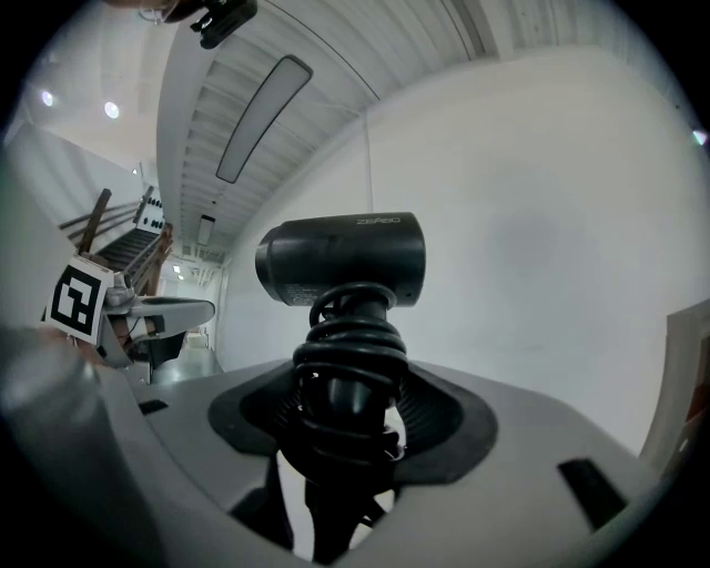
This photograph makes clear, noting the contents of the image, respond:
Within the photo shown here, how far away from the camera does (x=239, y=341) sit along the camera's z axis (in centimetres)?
196.0

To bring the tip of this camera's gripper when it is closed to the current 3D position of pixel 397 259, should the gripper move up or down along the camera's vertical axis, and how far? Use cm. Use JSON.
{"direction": "up", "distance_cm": 6.7}

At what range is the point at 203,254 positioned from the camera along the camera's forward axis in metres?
4.107

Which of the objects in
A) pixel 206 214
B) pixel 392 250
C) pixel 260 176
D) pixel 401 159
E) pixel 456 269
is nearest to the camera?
pixel 392 250

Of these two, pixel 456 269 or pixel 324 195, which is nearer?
pixel 456 269

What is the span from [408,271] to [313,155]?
1.655 m

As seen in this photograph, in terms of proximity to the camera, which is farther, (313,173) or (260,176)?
(260,176)

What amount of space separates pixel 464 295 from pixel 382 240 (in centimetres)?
42.7

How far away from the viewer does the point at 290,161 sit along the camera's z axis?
55.07 inches

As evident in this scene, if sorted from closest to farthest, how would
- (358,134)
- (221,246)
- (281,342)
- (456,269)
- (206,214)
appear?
(456,269), (358,134), (281,342), (206,214), (221,246)

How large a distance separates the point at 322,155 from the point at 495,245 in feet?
4.438

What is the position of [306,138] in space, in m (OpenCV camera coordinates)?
(-0.406, -1.225, 1.160)

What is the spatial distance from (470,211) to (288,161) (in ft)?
5.567

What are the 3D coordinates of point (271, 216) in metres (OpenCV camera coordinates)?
(-0.916, -0.705, 1.686)

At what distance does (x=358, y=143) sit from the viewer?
0.861m

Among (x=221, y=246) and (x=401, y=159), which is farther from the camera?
(x=221, y=246)

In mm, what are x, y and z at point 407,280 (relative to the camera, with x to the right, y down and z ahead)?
(37, 0, 112)

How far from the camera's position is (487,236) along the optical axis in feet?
1.289

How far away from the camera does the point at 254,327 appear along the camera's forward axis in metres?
1.547

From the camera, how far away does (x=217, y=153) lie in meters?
1.168

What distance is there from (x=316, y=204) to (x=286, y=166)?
2.981ft

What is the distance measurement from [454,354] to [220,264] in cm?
635.1

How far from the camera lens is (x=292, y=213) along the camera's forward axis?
128.3 cm

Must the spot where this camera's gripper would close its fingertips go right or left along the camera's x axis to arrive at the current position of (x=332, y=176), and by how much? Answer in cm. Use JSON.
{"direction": "left", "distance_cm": 13.3}

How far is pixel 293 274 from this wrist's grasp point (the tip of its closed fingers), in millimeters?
69

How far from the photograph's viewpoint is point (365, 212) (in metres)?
0.727

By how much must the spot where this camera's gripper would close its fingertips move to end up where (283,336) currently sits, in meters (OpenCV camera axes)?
(-0.484, 0.338, 0.981)
